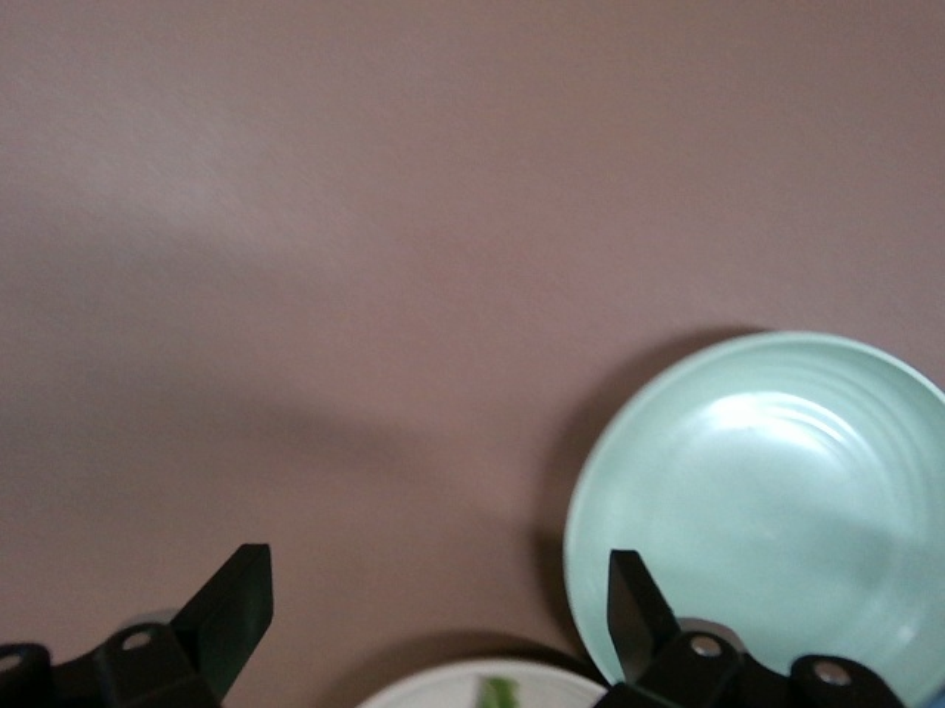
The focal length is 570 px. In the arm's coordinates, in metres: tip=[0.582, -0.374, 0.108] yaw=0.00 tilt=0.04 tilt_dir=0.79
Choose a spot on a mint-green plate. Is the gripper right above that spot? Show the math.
Mint-green plate: pixel (772, 472)
Spot straight below the gripper: (449, 476)
Gap right in the picture ≈ 0.156 m
Gap up in the picture ≈ -0.001 m
Picture right, in the arm's axes = (cos(yaw), sin(yaw)) = (cos(0.00), sin(0.00)) = (1.000, 0.000)
Picture up, in the arm's axes = (-sin(yaw), cos(yaw)) = (0.000, 1.000)
Move = gap right × picture right + gap up × picture up = 0.156 × (1.000, 0.000) + (-0.001) × (0.000, 1.000) = (0.156, -0.001) m
Target = tip + move = (0.582, -0.374) + (0.156, -0.001) = (0.738, -0.375) m
Length of the move = √(0.156² + (-0.001)²) = 0.156 m
Lined up (within 0.02 m)? 0.156 ≥ 0.02, so no
